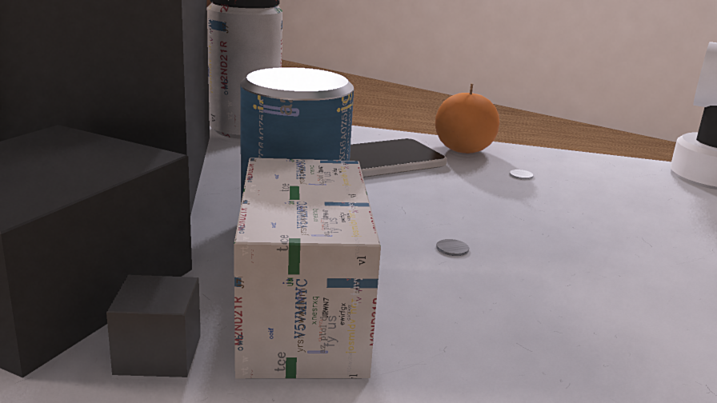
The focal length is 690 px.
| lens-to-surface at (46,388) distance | 32.2 cm. |
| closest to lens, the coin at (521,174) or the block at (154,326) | The block. |
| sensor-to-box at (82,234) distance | 34.2 cm. |
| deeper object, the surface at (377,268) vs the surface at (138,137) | The surface at (138,137). |
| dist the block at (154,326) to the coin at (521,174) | 40.1 cm. |
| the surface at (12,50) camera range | 44.2 cm. |
